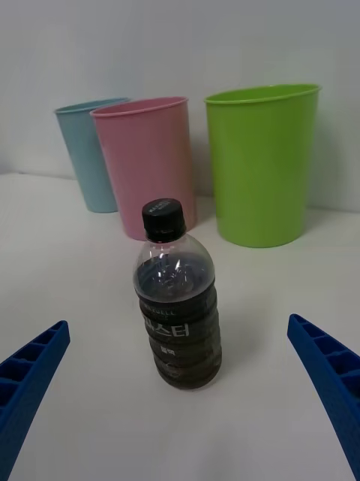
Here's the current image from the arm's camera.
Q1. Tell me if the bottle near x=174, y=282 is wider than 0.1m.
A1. no

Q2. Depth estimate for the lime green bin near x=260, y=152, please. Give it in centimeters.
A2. About 39.6cm from the camera.

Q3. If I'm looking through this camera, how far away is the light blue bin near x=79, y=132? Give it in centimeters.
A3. It's about 57.9cm away.

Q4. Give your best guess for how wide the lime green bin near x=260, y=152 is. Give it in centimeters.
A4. Roughly 13.9cm.

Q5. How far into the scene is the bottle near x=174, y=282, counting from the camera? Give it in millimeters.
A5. Roughly 220mm from the viewpoint.

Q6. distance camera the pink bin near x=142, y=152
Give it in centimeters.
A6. Roughly 45.0cm from the viewpoint.

